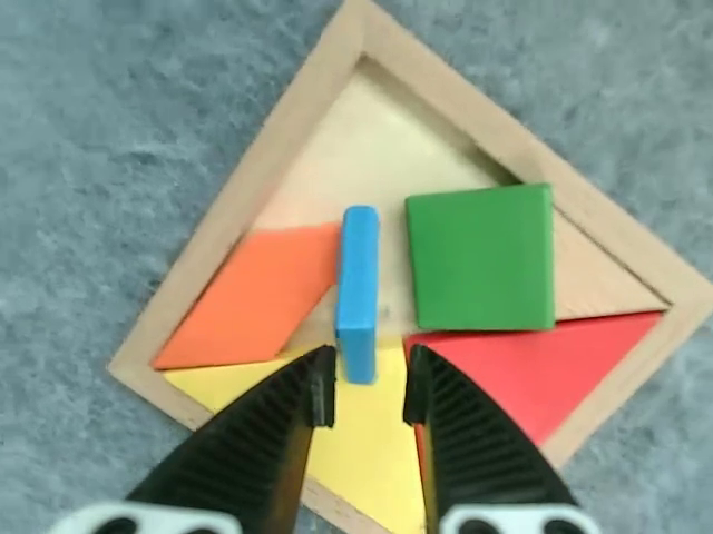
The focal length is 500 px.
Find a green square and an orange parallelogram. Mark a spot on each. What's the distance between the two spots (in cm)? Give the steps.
Green square: at (482, 259), depth ~ 12.5 cm
Orange parallelogram: at (260, 302), depth ~ 13.5 cm
Gap across the image ~ 5.9 cm
Depth gap = 13.5 - 12.5 = 1.0 cm
Distance = sqrt(gap across the image**2 + depth gap**2) = sqrt(5.9**2 + 1.0**2) = 6.0 cm
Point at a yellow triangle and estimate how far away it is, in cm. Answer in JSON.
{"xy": [368, 445], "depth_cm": 14.3}
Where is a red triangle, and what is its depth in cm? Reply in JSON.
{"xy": [546, 361], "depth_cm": 13.5}
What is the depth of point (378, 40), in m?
0.12
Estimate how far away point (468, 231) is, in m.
0.12
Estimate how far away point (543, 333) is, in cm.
13.4
